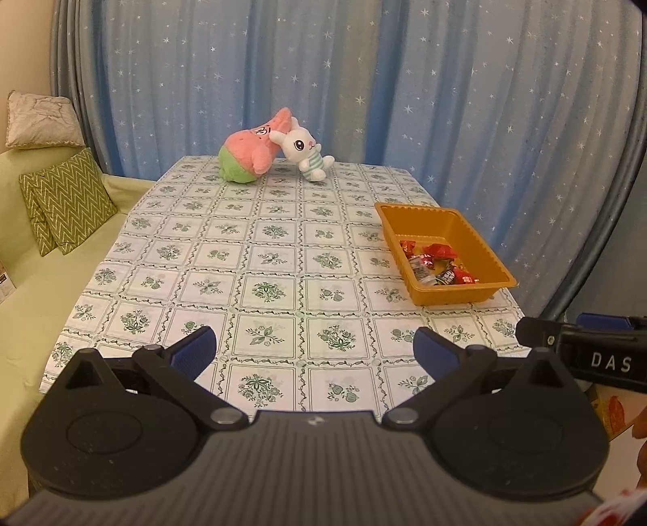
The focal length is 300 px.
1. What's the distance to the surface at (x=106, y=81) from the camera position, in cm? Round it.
Maybe 100 centimetres.
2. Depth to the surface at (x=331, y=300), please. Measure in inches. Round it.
Around 19 inches.
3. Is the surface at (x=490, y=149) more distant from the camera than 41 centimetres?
Yes.
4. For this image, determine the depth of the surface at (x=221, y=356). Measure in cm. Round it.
The camera is 37 centimetres from the surface at (x=221, y=356).
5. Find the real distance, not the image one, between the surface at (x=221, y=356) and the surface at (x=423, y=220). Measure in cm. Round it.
Roughly 50 centimetres.
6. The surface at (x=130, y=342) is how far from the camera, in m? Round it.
That's 0.35 metres.
